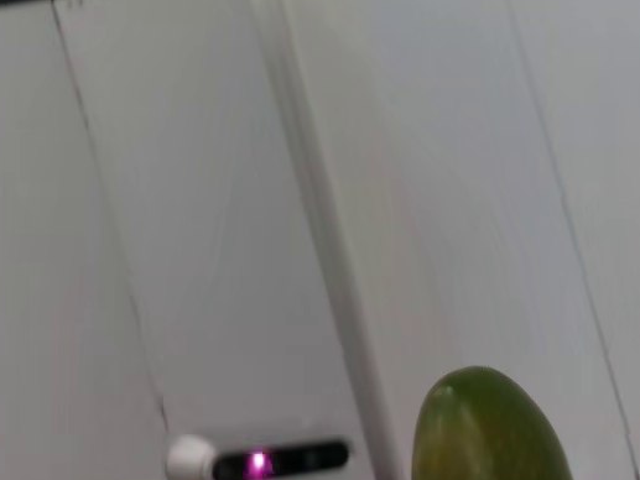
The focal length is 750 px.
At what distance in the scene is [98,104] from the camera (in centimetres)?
125.0

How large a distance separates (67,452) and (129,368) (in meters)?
0.17

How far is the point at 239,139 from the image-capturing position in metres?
1.26

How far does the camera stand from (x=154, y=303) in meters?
1.25

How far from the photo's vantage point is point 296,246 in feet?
4.13

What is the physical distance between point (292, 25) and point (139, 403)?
65.9cm

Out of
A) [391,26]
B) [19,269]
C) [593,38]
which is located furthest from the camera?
[19,269]

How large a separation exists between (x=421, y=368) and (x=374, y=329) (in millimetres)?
166

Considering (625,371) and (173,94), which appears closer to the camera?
(625,371)

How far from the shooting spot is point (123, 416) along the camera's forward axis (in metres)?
1.24

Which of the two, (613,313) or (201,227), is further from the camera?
(201,227)

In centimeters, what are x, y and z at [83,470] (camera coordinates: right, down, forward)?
(-38.7, 37.8, 123.3)

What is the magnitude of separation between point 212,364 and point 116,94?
473 mm

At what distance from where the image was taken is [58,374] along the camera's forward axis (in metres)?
1.23

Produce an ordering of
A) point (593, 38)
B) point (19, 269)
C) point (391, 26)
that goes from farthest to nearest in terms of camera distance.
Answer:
point (19, 269)
point (391, 26)
point (593, 38)

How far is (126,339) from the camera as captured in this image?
124.3 cm

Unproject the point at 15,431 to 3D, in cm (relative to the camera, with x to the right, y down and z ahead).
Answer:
(-49.0, 30.9, 121.9)

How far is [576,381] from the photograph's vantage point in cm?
66.3

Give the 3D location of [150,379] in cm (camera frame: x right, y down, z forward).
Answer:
(-28.1, 23.1, 124.3)

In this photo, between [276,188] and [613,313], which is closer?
[613,313]

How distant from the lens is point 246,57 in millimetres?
1258

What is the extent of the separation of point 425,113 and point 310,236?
49.0 centimetres

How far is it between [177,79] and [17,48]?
260 mm
